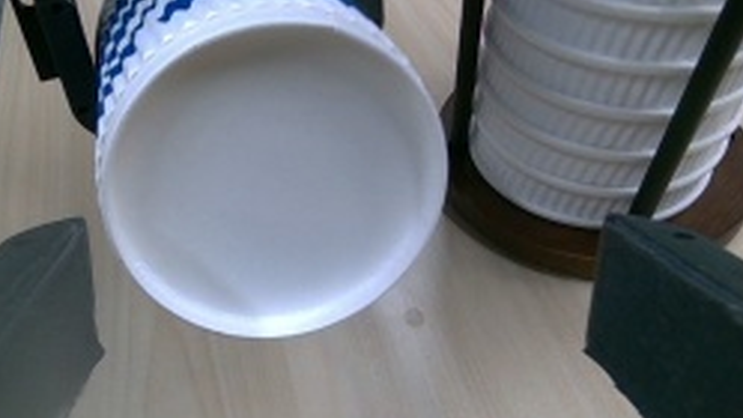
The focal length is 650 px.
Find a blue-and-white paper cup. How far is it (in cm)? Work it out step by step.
Position in the image: (270, 138)
Edge pixels: (117, 250), (368, 24)
Size in the image = √((368 − 117)² + (250 − 24)²) = 338 px
Physical size ≈ 5.3 cm
Depth = focal length × physical size ÷ size in the image = 650 × 5.3 ÷ 338 = 10.2 cm
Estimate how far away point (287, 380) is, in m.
0.198
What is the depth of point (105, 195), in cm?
10.2
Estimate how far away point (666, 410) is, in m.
0.081
